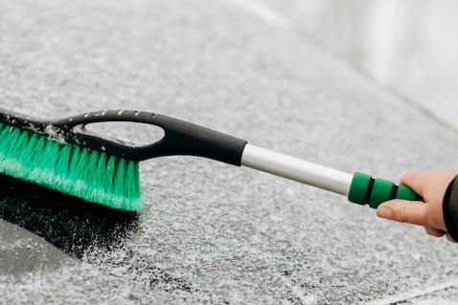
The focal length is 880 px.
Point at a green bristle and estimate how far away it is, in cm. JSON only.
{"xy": [37, 160], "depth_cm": 95.7}
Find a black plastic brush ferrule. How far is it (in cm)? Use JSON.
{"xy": [78, 135], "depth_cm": 94.7}
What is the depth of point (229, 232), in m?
1.003
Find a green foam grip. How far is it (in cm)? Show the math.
Location: (377, 190)
Edge pixels: (350, 187), (422, 198)
Span in pixels = sqrt((422 - 350)^2 + (198 - 187)^2) = 73 px
Actual span ≈ 7.4 cm
Distance from the camera = focal length * actual span / span in pixels = 880 * 7.4 / 73 = 89.2 cm
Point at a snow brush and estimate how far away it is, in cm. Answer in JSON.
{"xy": [114, 156], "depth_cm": 95.2}
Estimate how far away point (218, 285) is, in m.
0.925
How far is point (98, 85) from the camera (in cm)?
122.2
